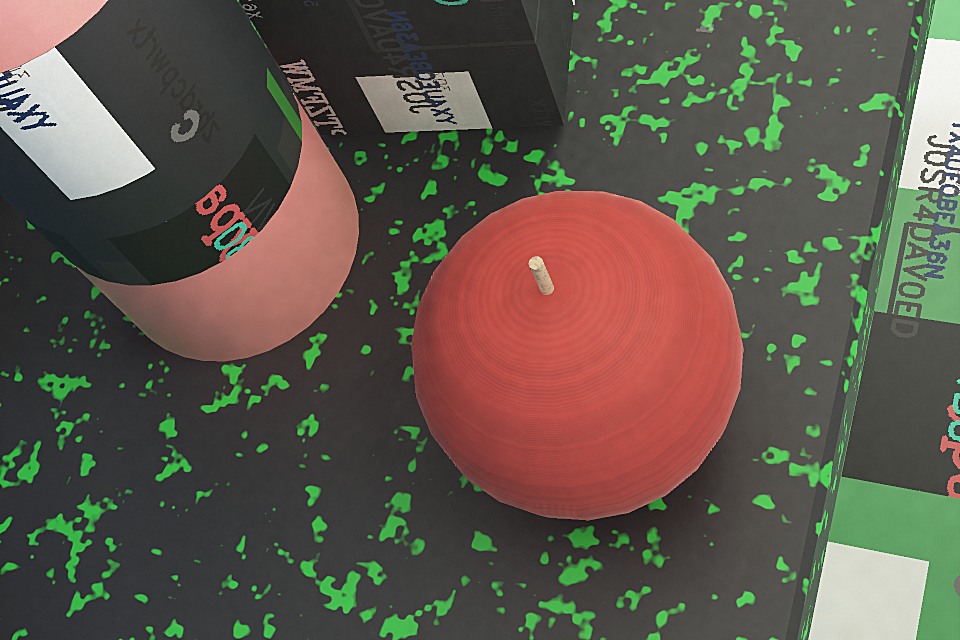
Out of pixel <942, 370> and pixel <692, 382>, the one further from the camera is pixel <942, 370>.
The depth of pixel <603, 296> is 27.1 cm.
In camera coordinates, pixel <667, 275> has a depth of 27.5 cm.
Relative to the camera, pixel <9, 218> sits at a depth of 38.2 cm.
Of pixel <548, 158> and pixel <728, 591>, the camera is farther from pixel <548, 158>.
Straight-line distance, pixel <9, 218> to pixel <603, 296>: 17.9 cm.
